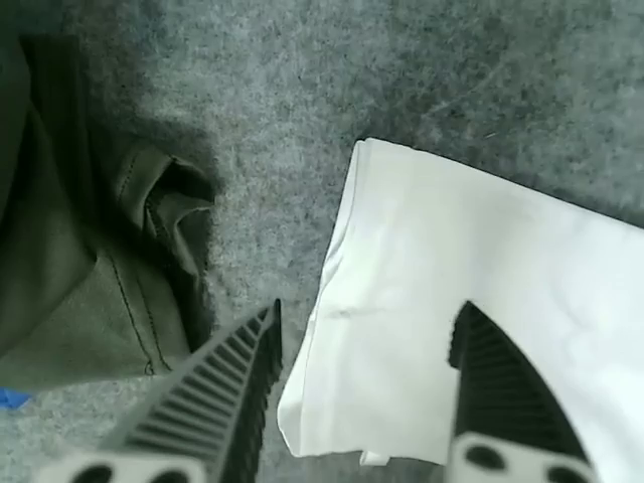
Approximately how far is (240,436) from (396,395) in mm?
146

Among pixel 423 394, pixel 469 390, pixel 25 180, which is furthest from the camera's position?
pixel 423 394

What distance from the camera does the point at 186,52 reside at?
0.173 m

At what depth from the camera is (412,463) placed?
0.238 metres

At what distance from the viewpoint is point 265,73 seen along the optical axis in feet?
0.581

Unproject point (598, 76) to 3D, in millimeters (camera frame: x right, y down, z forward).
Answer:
(115, -65, 184)

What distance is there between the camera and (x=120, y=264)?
0.573ft

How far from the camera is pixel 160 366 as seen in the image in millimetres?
189

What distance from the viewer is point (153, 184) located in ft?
0.561

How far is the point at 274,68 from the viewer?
0.177 m

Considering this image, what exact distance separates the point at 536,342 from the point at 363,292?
8.5 centimetres

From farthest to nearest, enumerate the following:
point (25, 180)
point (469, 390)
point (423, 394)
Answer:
point (423, 394) > point (25, 180) > point (469, 390)

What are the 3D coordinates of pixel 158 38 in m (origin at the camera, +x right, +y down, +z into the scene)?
(-0.058, -0.075, 0.172)

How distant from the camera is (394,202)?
0.615 ft

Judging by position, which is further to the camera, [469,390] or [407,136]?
[407,136]

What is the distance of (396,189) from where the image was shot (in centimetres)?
18.6

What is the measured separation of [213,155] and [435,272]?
10.5 centimetres

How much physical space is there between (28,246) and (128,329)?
0.162 feet

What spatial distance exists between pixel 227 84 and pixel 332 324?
0.108 m

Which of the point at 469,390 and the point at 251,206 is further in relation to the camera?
the point at 251,206

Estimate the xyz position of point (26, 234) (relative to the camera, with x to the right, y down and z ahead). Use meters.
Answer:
(-0.096, -0.001, 0.153)

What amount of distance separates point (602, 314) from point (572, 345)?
2.0 centimetres

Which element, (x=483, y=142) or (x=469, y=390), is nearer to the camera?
(x=469, y=390)
